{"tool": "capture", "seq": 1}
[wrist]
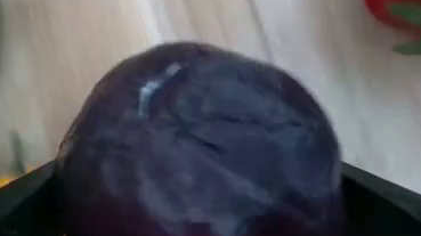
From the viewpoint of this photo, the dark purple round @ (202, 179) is 0.070 metres away.
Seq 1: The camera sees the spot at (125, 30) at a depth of 0.120 metres.
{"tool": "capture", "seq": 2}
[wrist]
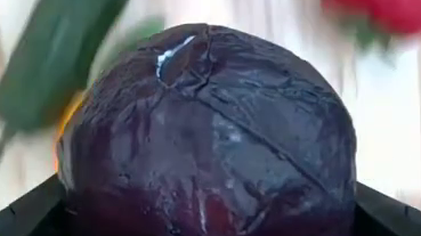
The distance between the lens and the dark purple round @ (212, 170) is 0.068 metres.
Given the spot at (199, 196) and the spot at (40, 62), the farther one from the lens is the spot at (40, 62).
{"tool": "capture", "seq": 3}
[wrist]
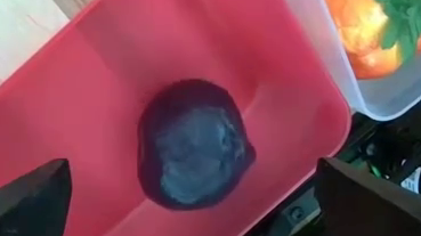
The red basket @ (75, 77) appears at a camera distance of 0.189 metres.
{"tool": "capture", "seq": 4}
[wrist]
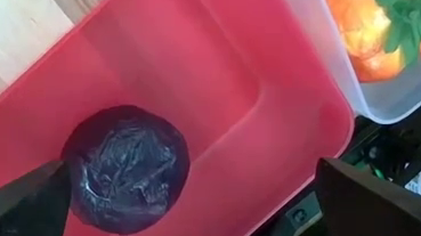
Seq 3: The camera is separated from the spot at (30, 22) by 0.172 metres.
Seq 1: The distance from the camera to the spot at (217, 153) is 0.072 metres.
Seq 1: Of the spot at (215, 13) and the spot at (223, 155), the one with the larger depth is the spot at (215, 13).
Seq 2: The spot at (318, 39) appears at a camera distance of 0.246 metres.
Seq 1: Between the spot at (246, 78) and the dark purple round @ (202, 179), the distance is 0.024 metres.
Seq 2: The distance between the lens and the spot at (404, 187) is 0.274 metres.
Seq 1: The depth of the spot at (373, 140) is 0.129 metres.
